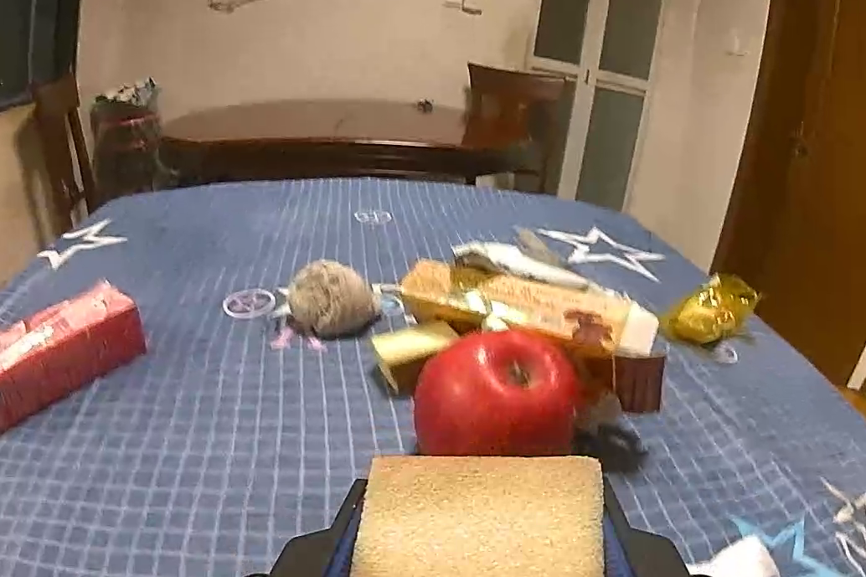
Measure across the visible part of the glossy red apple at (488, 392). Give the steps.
Real size ≈ 7.5 cm
Endpoints: (414, 392), (579, 392)
Apparent size = 579 - 414 = 165 px
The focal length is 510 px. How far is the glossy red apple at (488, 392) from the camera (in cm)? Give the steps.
Distance from the camera = focal length × real size / apparent size = 510 × 7.5 / 165 = 23.2 cm
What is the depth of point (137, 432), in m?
0.228
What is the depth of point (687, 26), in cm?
193.8
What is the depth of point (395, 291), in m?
0.405
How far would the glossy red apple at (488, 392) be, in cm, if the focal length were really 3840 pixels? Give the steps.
Distance from the camera = focal length × real size / apparent size = 3840 × 7.5 / 165 = 174.5 cm
